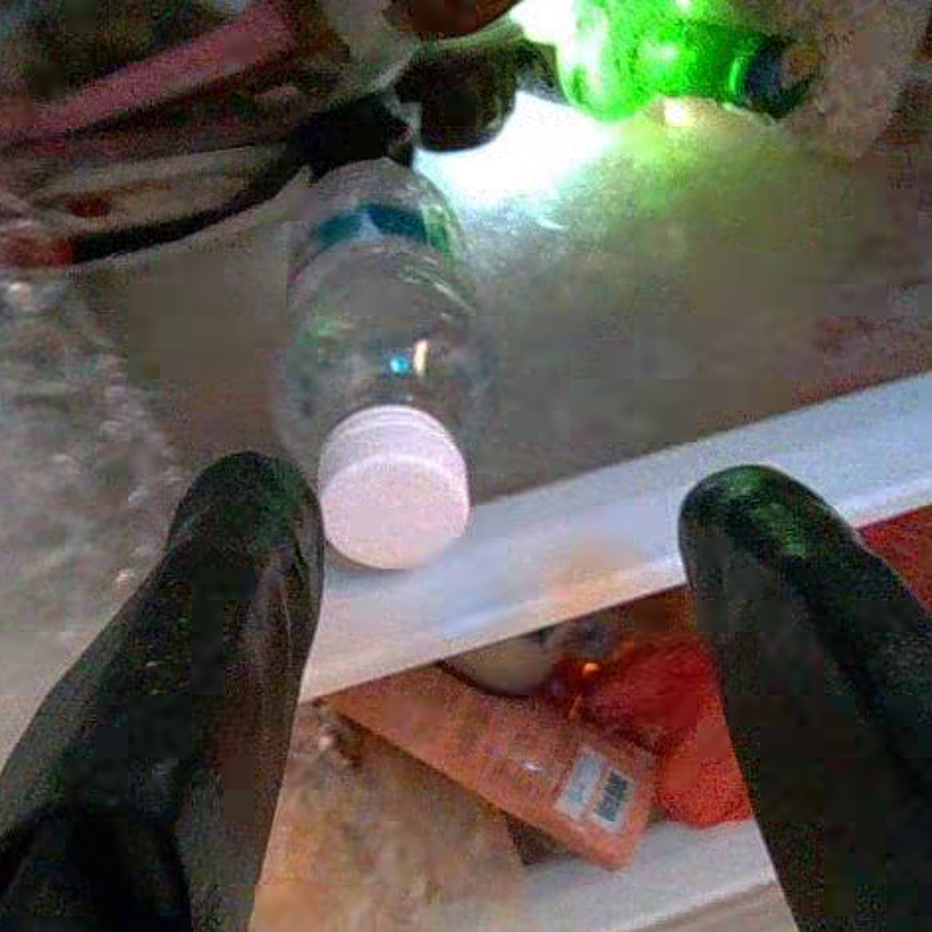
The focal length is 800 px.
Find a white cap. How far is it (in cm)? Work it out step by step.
Pixel: (393, 492)
Endpoints: (393, 407), (393, 567)
Span in pixels = 567 - 407 = 160 px
Actual span: about 3.1 cm
Distance = focal length * actual span / span in pixels = 800 * 3.1 / 160 = 15.5 cm
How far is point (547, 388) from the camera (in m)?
0.22
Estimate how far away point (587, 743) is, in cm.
30.4
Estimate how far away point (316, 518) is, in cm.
9.9
